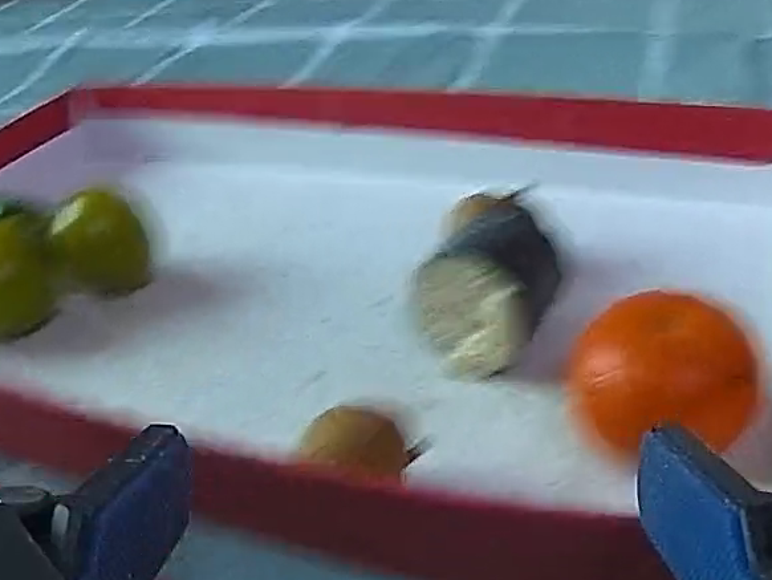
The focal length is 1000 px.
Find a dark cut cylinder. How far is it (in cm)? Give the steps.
Pixel: (480, 295)
Edges: (434, 346), (545, 235)
Span in pixels = sqrt((545 - 434)^2 + (346 - 235)^2) = 157 px
True span ≈ 4.2 cm
Distance from the camera = focal length * true span / span in pixels = 1000 * 4.2 / 157 = 26.8 cm
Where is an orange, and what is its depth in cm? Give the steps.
Pixel: (650, 361)
Edges: (565, 378), (757, 367)
Span in pixels = sqrt((757 - 565)^2 + (378 - 367)^2) = 192 px
True span ≈ 4.4 cm
Distance from the camera = focal length * true span / span in pixels = 1000 * 4.4 / 192 = 22.9 cm
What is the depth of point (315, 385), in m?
0.263
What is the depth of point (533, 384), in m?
0.254
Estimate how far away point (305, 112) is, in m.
0.382
